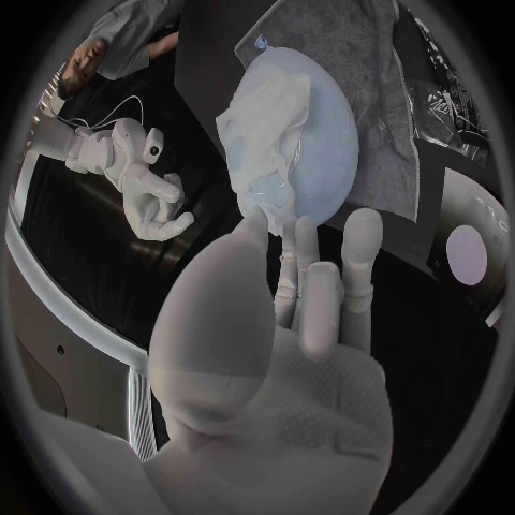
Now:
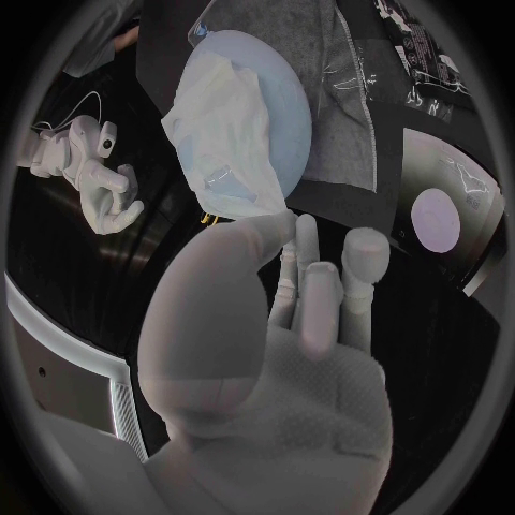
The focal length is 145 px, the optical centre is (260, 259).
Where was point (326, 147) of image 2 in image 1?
[372, 175]
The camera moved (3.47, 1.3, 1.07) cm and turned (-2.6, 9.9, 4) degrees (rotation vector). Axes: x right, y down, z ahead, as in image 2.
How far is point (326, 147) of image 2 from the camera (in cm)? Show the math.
Match in image 1: (372, 175)
Lens distortion: too large to triangulate
Estimated depth ≈ 18.4 cm
